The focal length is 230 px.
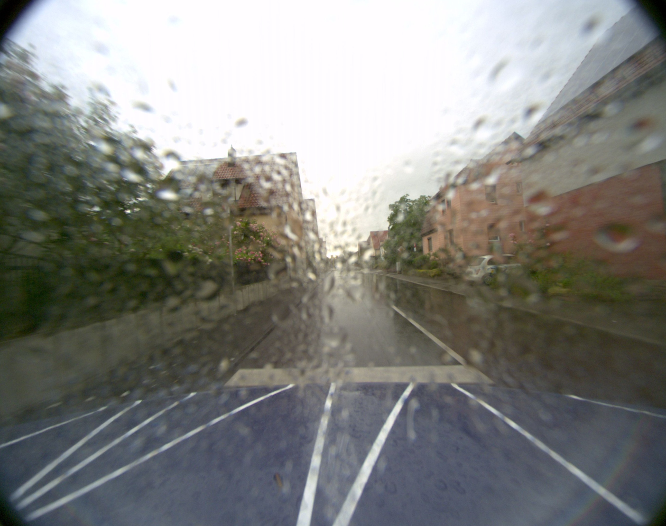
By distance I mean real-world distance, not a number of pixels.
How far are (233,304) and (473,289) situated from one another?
11.4m

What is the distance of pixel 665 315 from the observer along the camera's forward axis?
5.64 meters

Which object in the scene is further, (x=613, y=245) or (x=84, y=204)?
(x=613, y=245)

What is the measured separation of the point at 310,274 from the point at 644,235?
21200mm

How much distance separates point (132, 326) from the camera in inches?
141

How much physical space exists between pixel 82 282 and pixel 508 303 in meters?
10.9

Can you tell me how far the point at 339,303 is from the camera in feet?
32.4

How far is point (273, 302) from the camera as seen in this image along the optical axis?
10216 mm

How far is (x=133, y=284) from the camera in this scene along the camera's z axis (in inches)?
148

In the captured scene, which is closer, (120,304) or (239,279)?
(120,304)

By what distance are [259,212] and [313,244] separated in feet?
45.3

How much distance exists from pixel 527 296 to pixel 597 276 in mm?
1904

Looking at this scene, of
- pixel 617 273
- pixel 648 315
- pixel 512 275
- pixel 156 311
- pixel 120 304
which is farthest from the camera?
pixel 512 275

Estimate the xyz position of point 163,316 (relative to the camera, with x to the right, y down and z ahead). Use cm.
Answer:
(-308, 91, 421)

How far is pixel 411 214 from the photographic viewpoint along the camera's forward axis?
33.7m

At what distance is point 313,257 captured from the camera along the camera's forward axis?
1020 inches

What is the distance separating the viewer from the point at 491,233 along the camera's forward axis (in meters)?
16.9

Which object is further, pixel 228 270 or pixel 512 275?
pixel 512 275

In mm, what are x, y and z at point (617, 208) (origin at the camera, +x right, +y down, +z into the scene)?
(8948, -1814, 7380)

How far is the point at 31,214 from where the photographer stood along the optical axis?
3097 mm

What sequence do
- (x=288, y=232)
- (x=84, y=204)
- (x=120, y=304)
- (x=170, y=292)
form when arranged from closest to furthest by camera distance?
(x=84, y=204) < (x=120, y=304) < (x=170, y=292) < (x=288, y=232)

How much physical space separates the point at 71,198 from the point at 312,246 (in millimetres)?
25652

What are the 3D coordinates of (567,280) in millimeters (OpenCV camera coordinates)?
(7861, 495, 7890)
